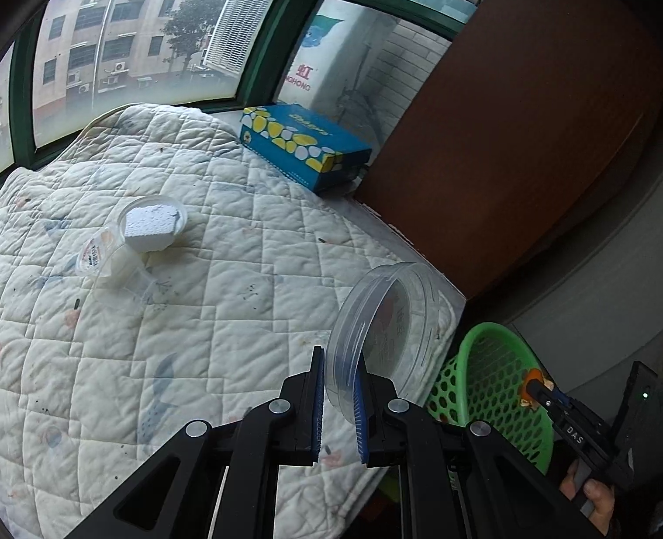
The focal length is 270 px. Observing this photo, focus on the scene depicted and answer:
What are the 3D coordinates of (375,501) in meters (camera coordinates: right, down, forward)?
(0.087, 0.454, 0.379)

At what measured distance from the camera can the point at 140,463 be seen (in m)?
0.136

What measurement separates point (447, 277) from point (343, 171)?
27.4 cm

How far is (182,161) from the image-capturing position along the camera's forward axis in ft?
1.264

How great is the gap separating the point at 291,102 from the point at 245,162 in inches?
23.21

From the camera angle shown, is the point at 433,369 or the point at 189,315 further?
the point at 433,369

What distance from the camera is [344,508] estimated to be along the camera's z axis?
0.573 ft

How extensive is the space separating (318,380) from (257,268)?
0.246 m

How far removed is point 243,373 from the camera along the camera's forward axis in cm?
23.1

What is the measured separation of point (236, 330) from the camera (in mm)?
256

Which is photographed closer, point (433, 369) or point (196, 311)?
point (196, 311)

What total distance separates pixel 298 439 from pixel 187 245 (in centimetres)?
29.5

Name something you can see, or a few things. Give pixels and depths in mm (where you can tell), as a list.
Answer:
- blue tissue box [305, 144]: 409 mm
- basket [488, 336]: 355 mm
- white block [151, 225]: 237 mm
- brown wooden panel [509, 144]: 305 mm
- clear round plastic lid [392, 322]
- peel [531, 375]: 227 mm

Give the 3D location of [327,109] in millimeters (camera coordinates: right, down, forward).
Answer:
(-15, -610, 893)

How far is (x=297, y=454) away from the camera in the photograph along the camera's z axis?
0.191 feet

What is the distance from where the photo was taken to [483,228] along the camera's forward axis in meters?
0.390

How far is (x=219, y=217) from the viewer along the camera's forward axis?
339 millimetres

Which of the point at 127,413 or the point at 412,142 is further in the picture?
the point at 412,142
